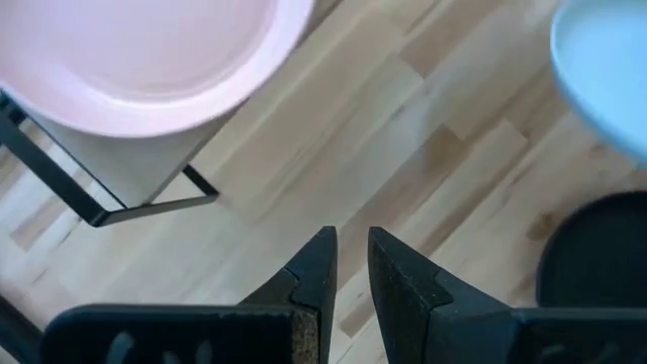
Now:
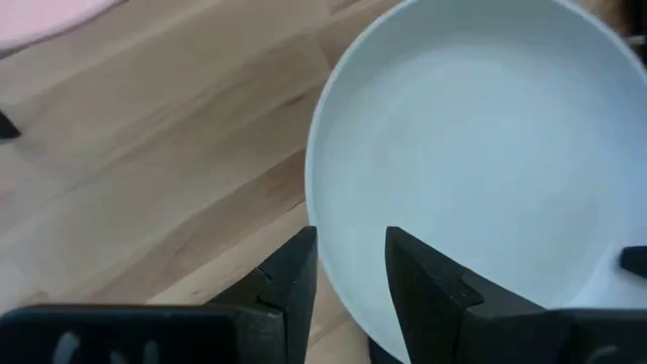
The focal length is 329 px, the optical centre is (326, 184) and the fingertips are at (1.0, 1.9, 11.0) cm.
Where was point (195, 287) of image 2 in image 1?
[359, 290]
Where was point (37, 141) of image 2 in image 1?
[228, 195]
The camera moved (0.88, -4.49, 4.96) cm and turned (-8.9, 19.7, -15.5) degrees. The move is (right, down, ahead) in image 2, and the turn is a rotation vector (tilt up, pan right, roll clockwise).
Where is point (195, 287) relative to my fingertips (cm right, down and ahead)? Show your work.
Match in image 1: (359, 290)
Lens distortion: small
With the camera's turn undone = (359, 290) rotated by (8.9, -19.7, 15.5) degrees = (223, 228)
Disparity in y = 228 - 287 = -59 px
Pixels from centre = 228 - 184 = 44 px
Depth = (focal length * move down - pixels from centre * move ahead) / disparity = (329 * (-4.49) - 44 * 4.96) / (-59) = (-1477.21 - 218.24) / (-59) = -1695.45 / (-59) = 28.7 cm
Right of the camera = (x - centre x) * depth / focal length = (195 - 326) * 28.7 / 329 = -11.4 cm
Down from the camera = (y - centre y) * depth / focal length = (287 - 184) * 28.7 / 329 = 9.0 cm
From the fingertips = (right, down, depth) - fingertips = (-11.4, 9.0, 28.7) - (1.0, 1.9, 11.0) = (-12.4, 7.1, 17.7) cm
Would closing now pinch that exact spot? no
